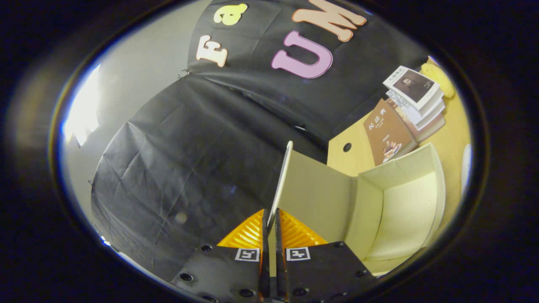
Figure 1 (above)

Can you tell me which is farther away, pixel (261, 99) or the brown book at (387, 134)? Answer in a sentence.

Of pixel (261, 99) and the brown book at (387, 134), the camera is farther from pixel (261, 99).

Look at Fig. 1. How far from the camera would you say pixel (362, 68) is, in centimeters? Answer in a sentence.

The scene depth at pixel (362, 68) is 43.4 centimeters.

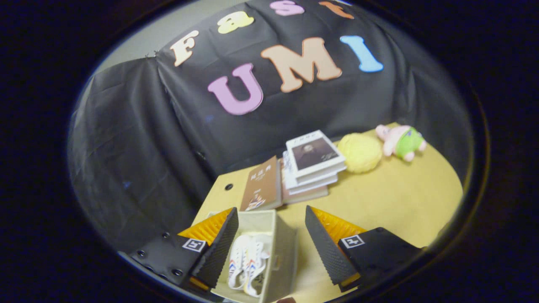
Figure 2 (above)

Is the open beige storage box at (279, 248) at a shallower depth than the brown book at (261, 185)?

Yes.

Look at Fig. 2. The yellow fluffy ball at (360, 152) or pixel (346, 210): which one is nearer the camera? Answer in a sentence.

Comparing the yellow fluffy ball at (360, 152) with pixel (346, 210), the nearer to the camera is pixel (346, 210).

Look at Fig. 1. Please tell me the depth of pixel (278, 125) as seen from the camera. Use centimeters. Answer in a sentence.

The scene depth at pixel (278, 125) is 81.4 centimeters.

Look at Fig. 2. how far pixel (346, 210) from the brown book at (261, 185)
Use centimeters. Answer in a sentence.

In the real scene, pixel (346, 210) and the brown book at (261, 185) are separated by 31.2 centimeters, point to point.

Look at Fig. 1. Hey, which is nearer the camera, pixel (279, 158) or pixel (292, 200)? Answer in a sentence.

In the depth comparison of pixel (279, 158) and pixel (292, 200), the closer one is pixel (292, 200).

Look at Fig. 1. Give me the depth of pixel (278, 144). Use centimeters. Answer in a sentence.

The z-distance from the camera to pixel (278, 144) is 79.4 centimeters.

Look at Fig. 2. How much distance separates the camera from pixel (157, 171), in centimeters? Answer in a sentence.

Along the camera's viewing axis, pixel (157, 171) is 54.4 centimeters out.

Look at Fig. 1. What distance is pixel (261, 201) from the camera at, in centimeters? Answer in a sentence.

From the lens, pixel (261, 201) is about 61.8 centimeters away.

